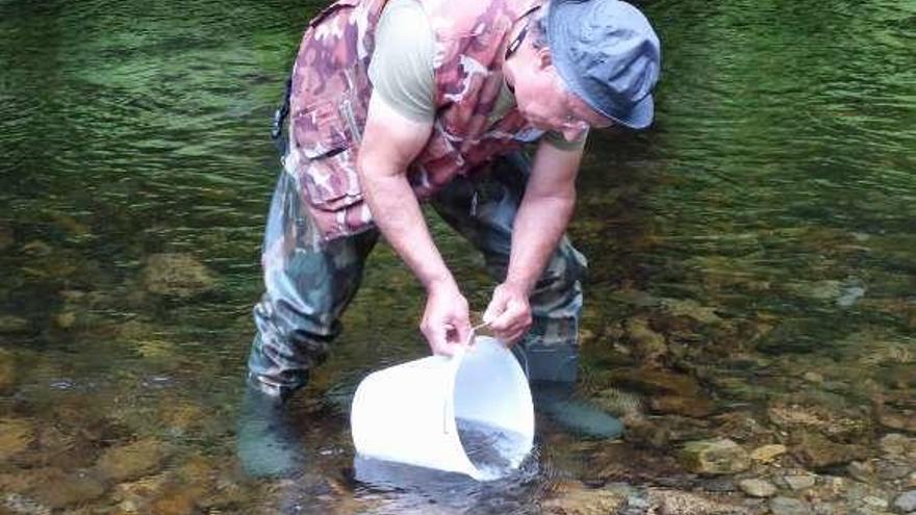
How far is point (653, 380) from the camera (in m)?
3.84
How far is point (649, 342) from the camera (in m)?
4.07
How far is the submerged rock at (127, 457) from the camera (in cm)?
342.2
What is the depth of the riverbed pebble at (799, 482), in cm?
333.0
